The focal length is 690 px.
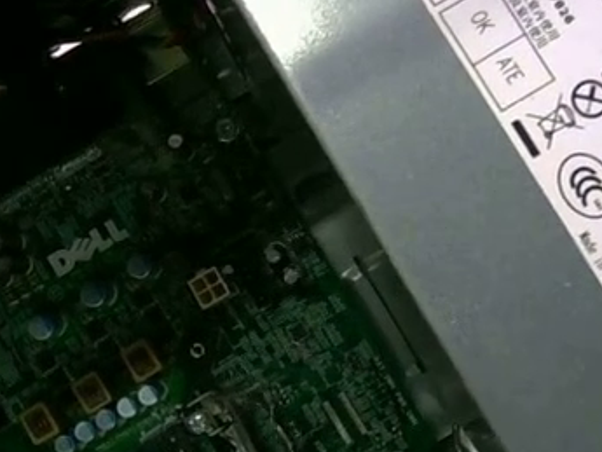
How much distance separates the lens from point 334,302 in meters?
0.219

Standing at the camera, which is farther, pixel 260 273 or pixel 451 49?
pixel 260 273

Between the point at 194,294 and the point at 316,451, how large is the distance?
6.2cm

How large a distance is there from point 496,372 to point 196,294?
5.66 inches

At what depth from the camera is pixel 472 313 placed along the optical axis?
0.077m

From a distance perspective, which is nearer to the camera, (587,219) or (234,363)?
(587,219)

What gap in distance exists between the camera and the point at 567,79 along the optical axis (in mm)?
78

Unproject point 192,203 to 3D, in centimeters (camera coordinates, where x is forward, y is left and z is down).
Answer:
(22.5, 3.4, -0.7)

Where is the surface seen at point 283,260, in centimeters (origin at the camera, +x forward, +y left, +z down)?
(22.0, 0.5, 1.1)

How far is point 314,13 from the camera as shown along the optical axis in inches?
3.19

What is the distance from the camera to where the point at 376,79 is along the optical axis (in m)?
0.080

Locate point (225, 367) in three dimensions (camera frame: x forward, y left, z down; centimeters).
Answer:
(22.0, 2.3, 4.5)

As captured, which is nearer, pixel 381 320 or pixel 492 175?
pixel 492 175

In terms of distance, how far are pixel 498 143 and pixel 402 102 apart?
0.039ft

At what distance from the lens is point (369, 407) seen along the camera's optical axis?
21.6 cm

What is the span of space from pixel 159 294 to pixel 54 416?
4.8 cm

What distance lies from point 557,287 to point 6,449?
7.89 inches

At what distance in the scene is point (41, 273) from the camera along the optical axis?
226 mm

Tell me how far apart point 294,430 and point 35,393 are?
0.082m

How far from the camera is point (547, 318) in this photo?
0.076 meters

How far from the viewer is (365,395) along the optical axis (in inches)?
8.50
